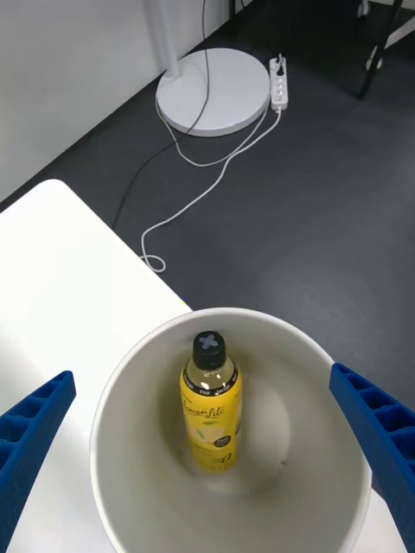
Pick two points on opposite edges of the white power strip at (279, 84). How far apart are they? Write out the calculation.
True size ≈ 7.9 cm
Opposite edges: (271, 84), (287, 84)
Size in pixels = 287 - 271 = 16 px
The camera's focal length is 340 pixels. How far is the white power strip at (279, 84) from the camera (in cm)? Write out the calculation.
Distance from the camera = focal length · true size / size in pixels = 340 · 7.9 / 16 = 167.9 cm
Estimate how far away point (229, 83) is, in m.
1.68
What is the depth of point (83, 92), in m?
1.56
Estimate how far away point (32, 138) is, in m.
1.52
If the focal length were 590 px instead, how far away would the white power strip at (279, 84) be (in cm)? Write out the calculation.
Distance from the camera = focal length · true size / size in pixels = 590 · 7.9 / 16 = 291.3 cm
